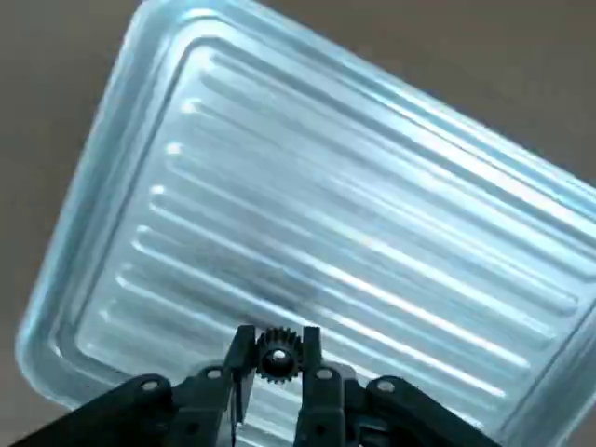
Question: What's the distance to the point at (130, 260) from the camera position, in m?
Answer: 0.159 m from the camera.

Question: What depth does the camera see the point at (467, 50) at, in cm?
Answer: Close to 14.7 cm.

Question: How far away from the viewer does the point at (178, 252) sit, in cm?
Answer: About 15.9 cm.

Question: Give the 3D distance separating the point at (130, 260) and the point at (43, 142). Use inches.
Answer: That's roughly 2.5 in.

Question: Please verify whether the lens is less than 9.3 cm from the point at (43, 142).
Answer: No.

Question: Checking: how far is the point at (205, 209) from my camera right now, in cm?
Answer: It's 15.4 cm away.

